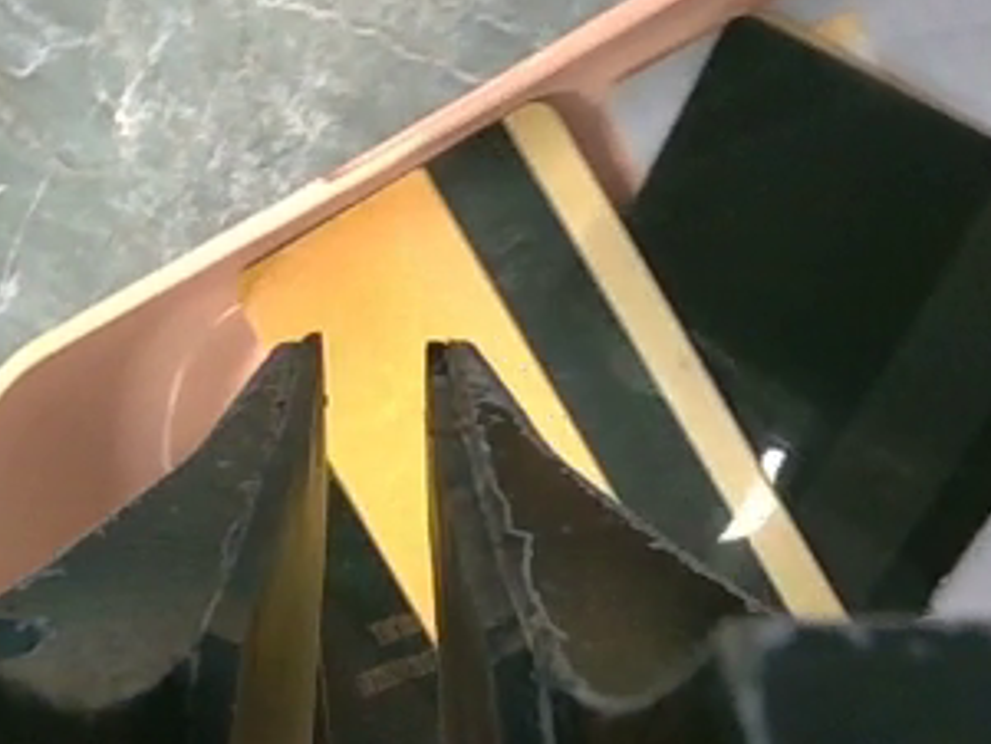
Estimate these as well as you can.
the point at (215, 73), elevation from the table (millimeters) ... 0
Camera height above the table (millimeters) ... 176
